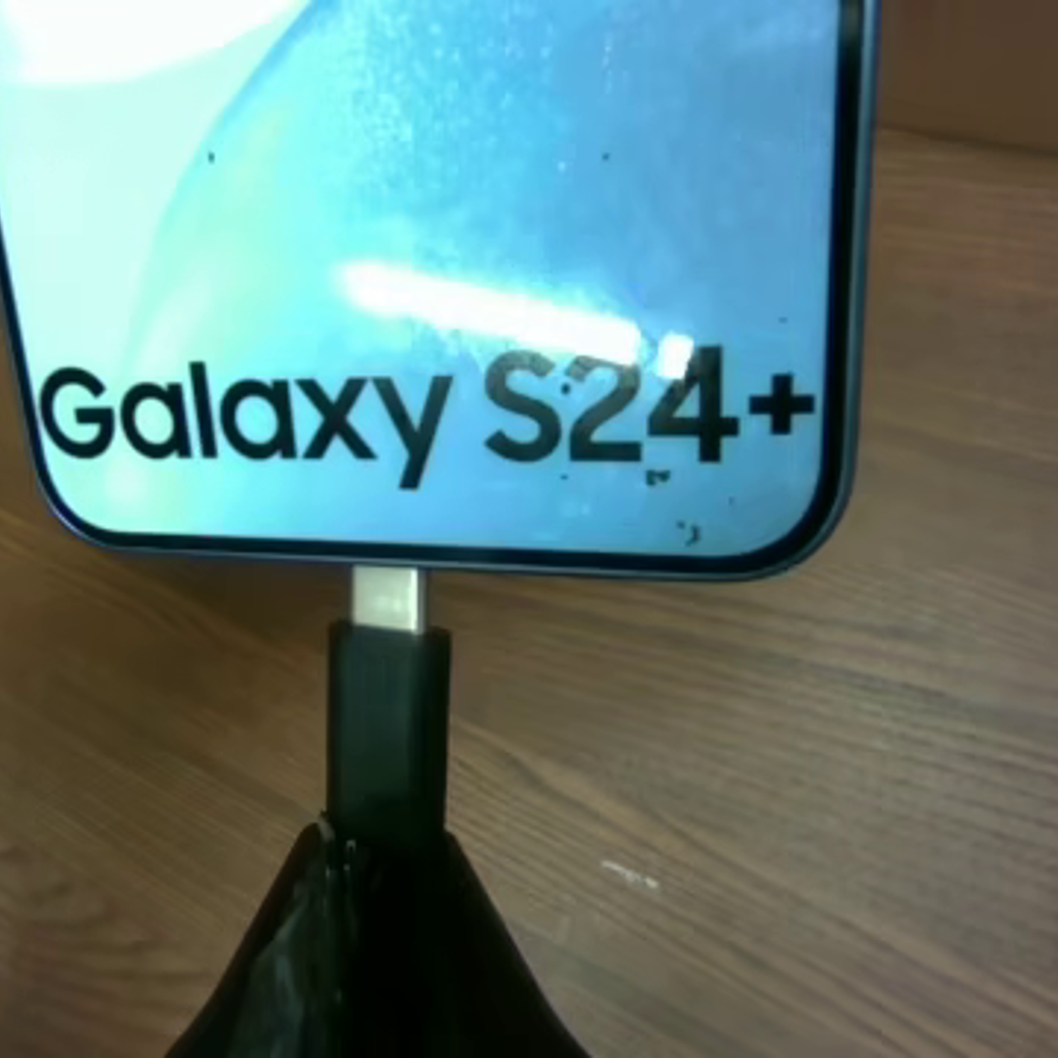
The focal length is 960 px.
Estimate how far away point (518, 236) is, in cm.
7.2
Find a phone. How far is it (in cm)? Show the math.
Location: (427, 245)
Edges: (4, 289), (859, 289)
Apparent size = 859 - 4 = 855 px
Physical size: about 7.0 cm
Depth = focal length * physical size / apparent size = 960 * 7.0 / 855 = 7.9 cm
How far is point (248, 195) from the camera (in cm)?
7.7
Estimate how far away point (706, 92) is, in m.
0.066
